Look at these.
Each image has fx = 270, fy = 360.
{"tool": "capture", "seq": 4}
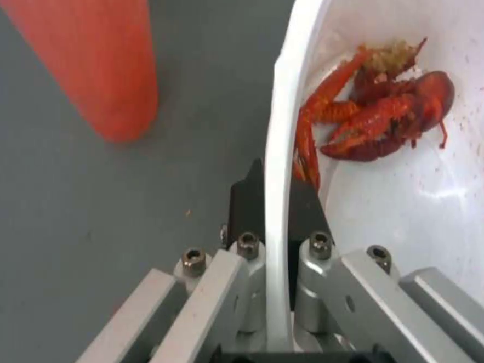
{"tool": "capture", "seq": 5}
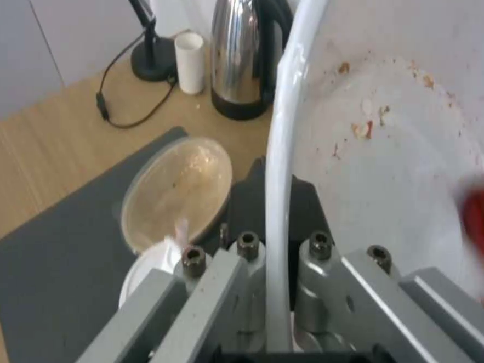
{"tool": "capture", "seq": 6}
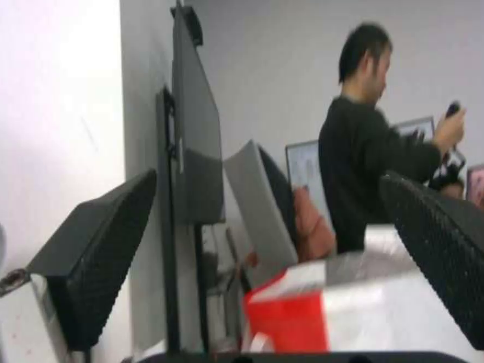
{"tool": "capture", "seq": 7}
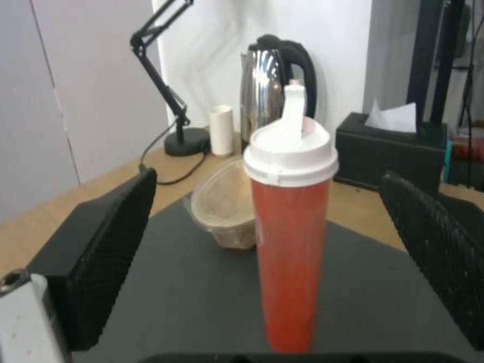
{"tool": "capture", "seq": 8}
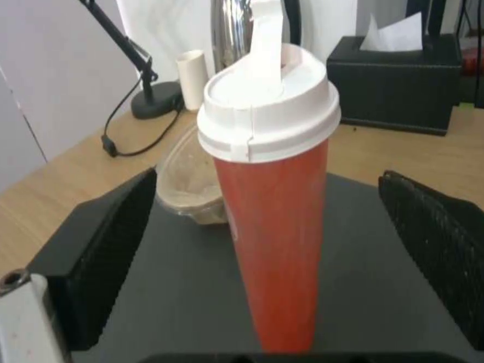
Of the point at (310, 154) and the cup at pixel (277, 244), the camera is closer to the point at (310, 154).
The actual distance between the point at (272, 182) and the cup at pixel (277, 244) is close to 4.0 centimeters.
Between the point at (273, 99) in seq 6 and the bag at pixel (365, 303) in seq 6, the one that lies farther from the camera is the point at (273, 99) in seq 6.
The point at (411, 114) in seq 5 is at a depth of 18.3 centimeters.
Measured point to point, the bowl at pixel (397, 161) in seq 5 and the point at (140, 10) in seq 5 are 71.3 centimeters apart.
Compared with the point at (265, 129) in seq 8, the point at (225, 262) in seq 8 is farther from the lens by 19.6 centimeters.
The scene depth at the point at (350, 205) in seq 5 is 18.3 centimeters.
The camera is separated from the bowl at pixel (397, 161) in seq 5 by 18.7 centimeters.
